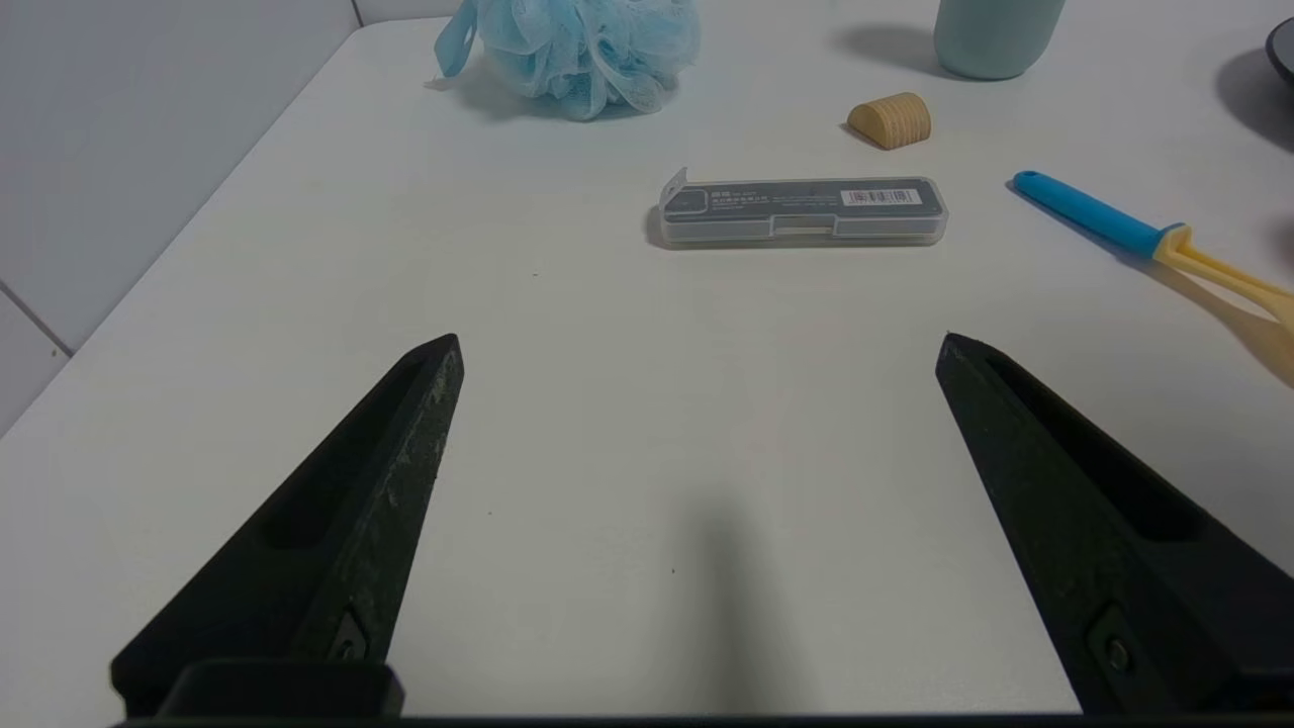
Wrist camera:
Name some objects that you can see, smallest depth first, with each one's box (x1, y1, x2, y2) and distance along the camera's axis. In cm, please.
1. blue and yellow utensil: [1014, 171, 1294, 335], 25.7 cm
2. clear plastic case: [658, 168, 948, 249], 27.9 cm
3. blue bath pouf: [435, 0, 700, 120], 35.8 cm

